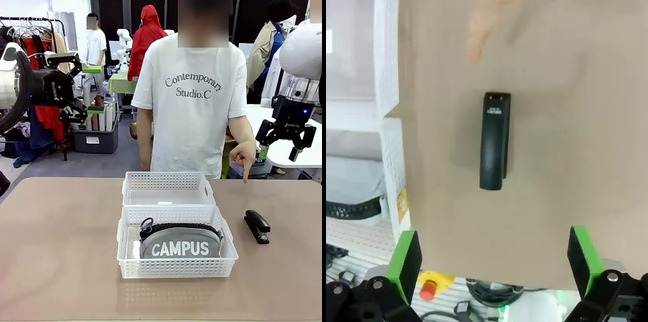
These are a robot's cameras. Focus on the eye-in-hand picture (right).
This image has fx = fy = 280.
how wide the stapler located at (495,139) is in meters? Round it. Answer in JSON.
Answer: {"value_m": 0.03}
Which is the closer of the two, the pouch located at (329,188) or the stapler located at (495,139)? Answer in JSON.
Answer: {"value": "stapler"}
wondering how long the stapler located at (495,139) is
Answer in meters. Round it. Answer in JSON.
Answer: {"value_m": 0.12}
